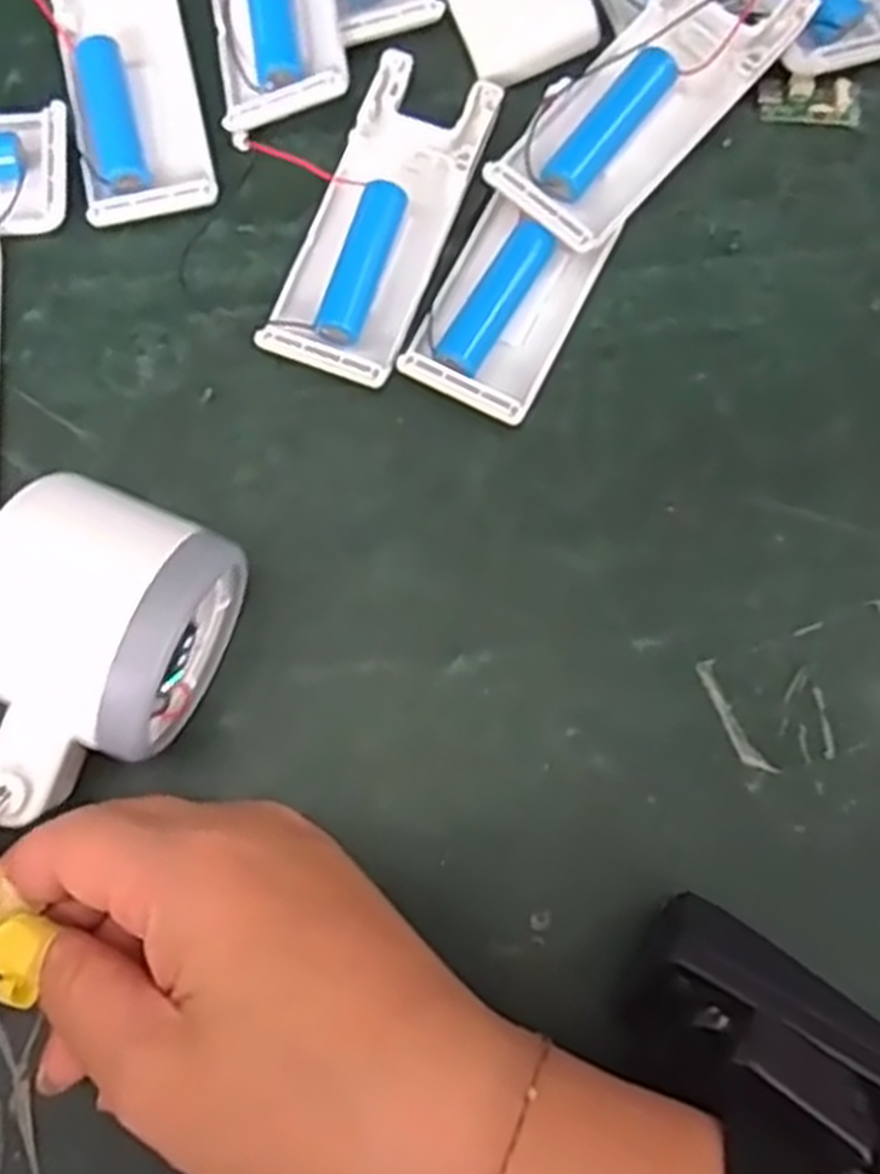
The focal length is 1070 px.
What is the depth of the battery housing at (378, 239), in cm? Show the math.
Opposite edges: (410, 55), (281, 357)
Real span ≈ 9.9 cm
Span in the image = √((410 - 281)² + (357 - 55)²) = 328 px
Depth = focal length × real span / span in the image = 1070 × 9.9 / 328 = 32.3 cm
